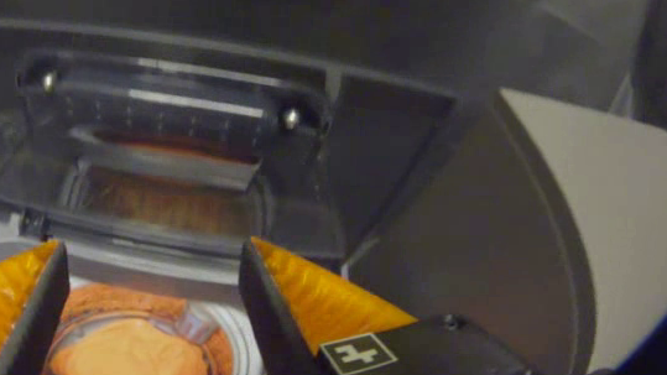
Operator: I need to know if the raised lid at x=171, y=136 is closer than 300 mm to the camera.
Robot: yes
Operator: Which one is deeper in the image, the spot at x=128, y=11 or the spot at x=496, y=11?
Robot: the spot at x=496, y=11
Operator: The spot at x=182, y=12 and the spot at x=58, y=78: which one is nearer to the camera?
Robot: the spot at x=58, y=78
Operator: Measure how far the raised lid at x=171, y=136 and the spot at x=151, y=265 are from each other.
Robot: 159 mm
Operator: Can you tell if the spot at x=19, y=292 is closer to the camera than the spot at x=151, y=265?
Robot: yes
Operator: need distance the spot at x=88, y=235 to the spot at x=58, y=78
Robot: 182 mm
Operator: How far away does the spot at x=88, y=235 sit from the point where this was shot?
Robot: 297 mm
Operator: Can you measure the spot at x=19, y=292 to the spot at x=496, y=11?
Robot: 710 mm
